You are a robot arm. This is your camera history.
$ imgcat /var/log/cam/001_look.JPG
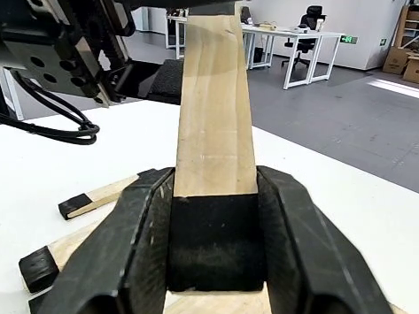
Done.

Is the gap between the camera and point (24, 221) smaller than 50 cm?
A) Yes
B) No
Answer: A) Yes
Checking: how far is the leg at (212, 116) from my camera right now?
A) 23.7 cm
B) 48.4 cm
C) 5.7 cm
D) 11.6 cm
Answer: D) 11.6 cm
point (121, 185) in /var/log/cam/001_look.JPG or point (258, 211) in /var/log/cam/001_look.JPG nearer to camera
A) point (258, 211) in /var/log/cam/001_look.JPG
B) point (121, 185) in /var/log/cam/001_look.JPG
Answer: A) point (258, 211) in /var/log/cam/001_look.JPG
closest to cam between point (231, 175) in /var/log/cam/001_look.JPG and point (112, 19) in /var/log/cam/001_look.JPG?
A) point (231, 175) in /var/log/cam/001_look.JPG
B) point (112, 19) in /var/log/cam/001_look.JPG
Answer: A) point (231, 175) in /var/log/cam/001_look.JPG
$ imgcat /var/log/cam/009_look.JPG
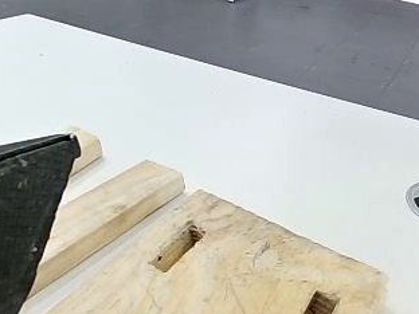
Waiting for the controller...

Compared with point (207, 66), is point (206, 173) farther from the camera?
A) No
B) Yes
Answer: A) No
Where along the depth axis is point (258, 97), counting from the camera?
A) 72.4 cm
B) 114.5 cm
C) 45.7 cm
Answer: C) 45.7 cm
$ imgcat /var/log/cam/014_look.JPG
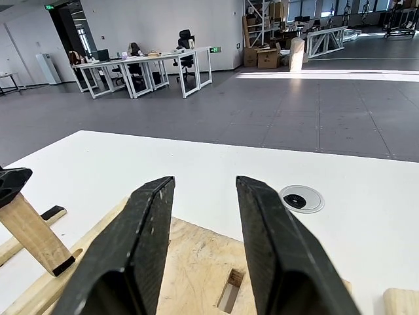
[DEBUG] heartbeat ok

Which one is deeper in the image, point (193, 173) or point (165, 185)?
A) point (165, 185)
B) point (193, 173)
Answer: B) point (193, 173)
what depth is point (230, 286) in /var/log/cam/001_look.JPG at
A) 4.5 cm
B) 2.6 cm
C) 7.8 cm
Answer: C) 7.8 cm
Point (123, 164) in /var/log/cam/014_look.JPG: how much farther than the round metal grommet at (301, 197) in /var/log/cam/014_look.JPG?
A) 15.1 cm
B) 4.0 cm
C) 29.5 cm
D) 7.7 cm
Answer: A) 15.1 cm
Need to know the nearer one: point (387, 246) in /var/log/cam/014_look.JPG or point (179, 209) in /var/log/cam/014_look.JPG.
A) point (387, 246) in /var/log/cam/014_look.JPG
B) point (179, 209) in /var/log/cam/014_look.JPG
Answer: A) point (387, 246) in /var/log/cam/014_look.JPG
